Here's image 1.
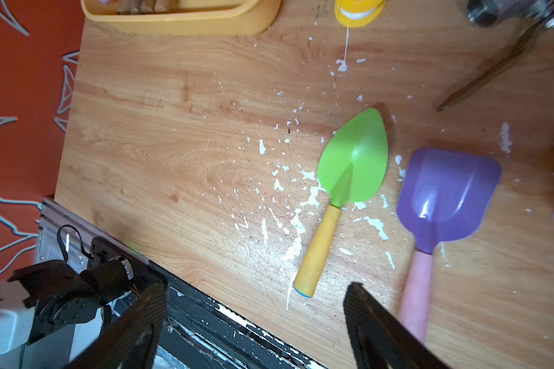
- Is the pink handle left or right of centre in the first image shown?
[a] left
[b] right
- b
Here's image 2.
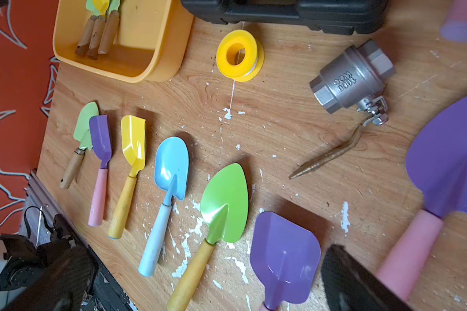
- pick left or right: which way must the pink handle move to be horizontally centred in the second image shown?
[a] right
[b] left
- b
